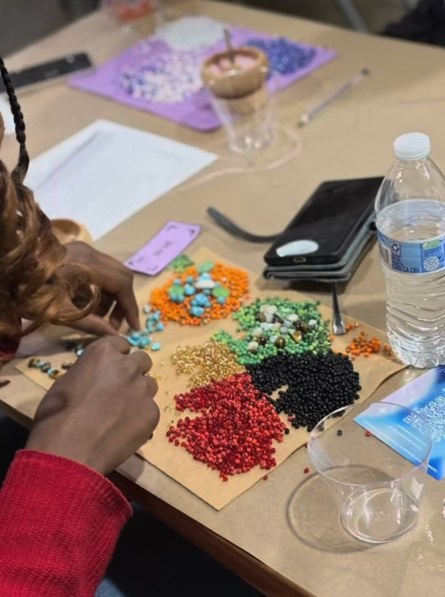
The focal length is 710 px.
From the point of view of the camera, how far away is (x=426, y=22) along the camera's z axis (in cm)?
169

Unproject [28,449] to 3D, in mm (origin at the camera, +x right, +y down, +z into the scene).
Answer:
(-220, 172, 810)

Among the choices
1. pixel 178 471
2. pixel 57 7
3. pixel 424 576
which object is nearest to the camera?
pixel 424 576

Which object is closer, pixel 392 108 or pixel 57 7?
pixel 392 108

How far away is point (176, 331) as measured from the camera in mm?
1027

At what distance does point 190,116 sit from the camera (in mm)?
1525

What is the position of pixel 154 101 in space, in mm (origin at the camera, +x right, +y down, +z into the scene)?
(-153, -443, 1606)

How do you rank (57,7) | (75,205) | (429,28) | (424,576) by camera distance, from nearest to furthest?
1. (424,576)
2. (75,205)
3. (429,28)
4. (57,7)

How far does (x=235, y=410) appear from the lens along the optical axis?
87cm

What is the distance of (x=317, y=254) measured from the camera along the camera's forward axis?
3.32 ft

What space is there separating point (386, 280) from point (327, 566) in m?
0.38

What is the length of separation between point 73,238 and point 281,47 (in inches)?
31.4

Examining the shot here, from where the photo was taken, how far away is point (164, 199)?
1320mm

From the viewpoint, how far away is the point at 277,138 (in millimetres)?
1409

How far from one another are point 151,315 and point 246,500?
0.36 metres

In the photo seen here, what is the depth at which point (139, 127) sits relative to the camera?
1.54 metres

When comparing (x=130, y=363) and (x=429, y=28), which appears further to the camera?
(x=429, y=28)

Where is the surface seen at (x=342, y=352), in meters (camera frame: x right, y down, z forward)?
(0.15, 0.07, 0.92)

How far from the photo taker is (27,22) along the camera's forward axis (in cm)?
300

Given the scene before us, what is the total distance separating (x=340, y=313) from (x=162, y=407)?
0.90 ft

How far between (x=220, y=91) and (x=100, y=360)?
705 mm

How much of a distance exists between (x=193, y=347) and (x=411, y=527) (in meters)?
0.39
